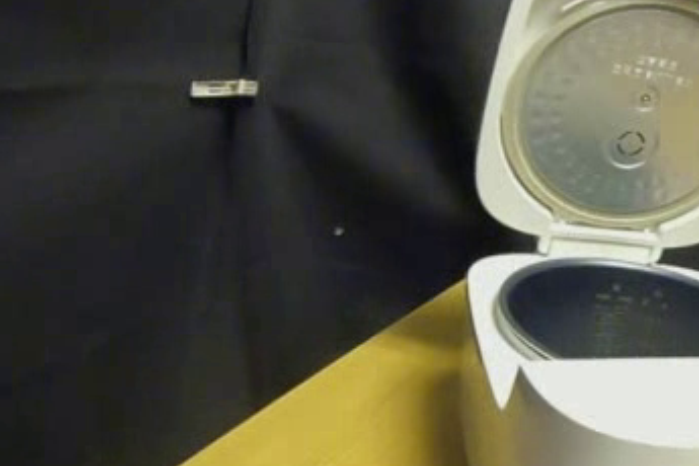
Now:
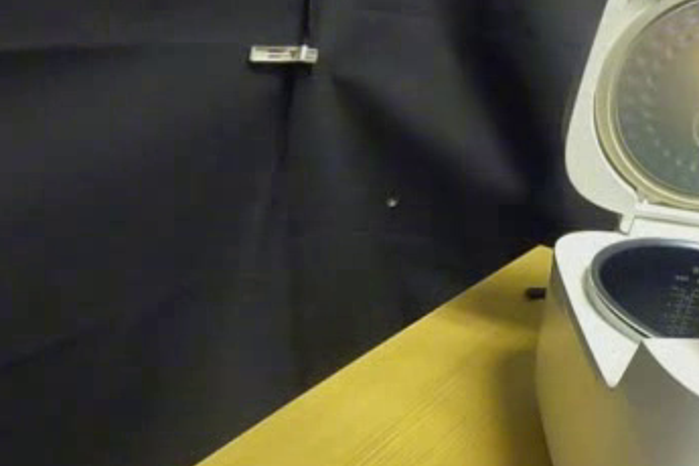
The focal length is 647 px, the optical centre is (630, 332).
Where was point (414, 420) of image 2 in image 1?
[345, 445]
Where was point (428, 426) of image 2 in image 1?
[359, 451]
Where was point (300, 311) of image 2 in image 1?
[253, 340]
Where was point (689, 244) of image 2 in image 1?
[609, 262]
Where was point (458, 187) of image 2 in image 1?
[400, 214]
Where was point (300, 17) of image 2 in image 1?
[240, 50]
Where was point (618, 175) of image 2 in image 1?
[532, 196]
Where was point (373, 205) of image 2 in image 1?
[318, 233]
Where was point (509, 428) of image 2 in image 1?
[438, 451]
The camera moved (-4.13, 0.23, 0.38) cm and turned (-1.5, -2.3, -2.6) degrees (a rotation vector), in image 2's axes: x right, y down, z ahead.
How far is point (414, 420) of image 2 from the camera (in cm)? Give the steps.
Match in image 1: (345, 445)
Lens distortion: too large to triangulate
Depth: about 46.4 cm
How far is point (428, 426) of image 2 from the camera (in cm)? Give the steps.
Match in image 1: (359, 451)
Lens distortion: too large to triangulate
Depth: about 46.4 cm
